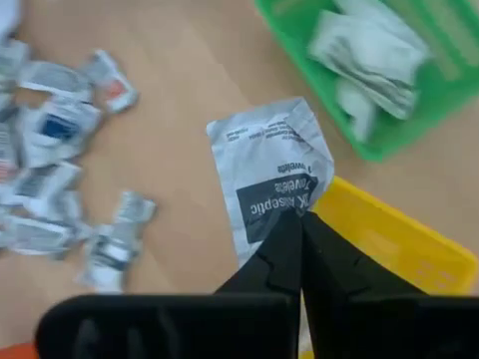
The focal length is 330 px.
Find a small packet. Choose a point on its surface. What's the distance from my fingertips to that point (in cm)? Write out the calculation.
Where the fingertips would meet: pixel (302, 235), depth ≈ 10.9 cm
Small packet: pixel (52, 78), depth ≈ 27.0 cm
Forward = object depth - fingertip depth = 27.0 - 10.9 = 16.1 cm
Right of the fingertips ≈ -19.4 cm
Down from the fingertips ≈ -10.4 cm
Straight-line distance = √(forward² + right² + down²) = √(16.1² + (-19.4)² + (-10.4)²) = 27.3 cm
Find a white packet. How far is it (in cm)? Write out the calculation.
Pixel: (268, 138)
Edge pixels: (223, 192), (333, 165)
Apparent size = √((333 - 223)² + (192 - 165)²) = 113 px
True size ≈ 3.9 cm
Depth = focal length × true size / apparent size = 330 × 3.9 / 113 = 11.4 cm
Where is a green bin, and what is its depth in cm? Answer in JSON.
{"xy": [468, 65], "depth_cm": 23.2}
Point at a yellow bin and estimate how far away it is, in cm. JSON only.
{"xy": [404, 245], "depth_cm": 24.4}
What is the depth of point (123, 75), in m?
0.274
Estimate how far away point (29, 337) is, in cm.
26.9
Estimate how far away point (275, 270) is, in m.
0.068
